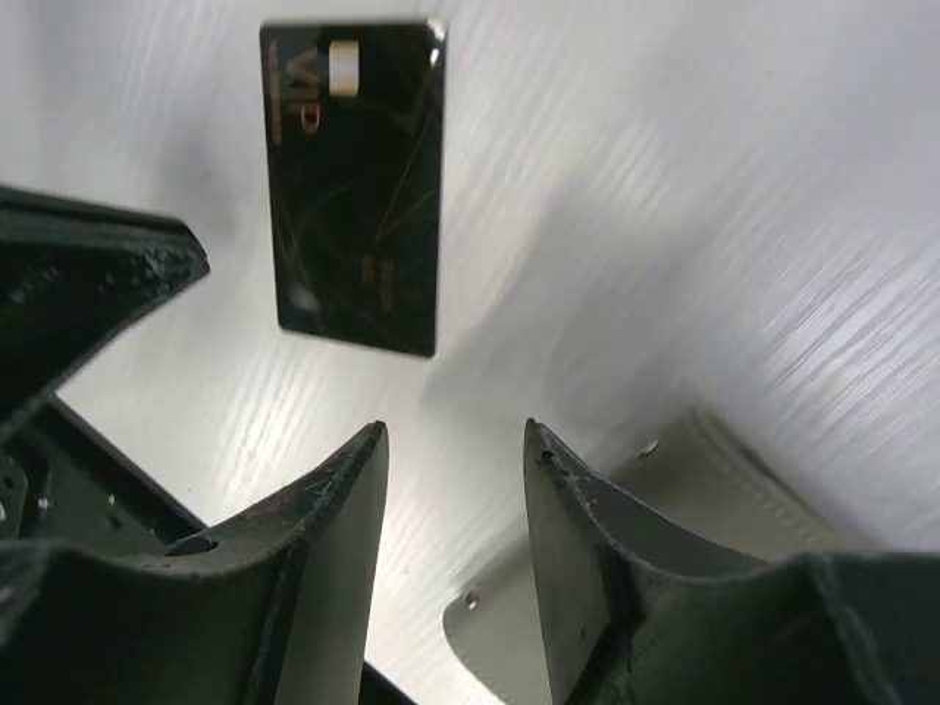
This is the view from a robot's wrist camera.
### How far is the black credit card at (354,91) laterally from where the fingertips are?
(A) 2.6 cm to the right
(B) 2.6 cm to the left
B

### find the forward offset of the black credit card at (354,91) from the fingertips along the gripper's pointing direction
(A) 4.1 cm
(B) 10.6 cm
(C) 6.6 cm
C

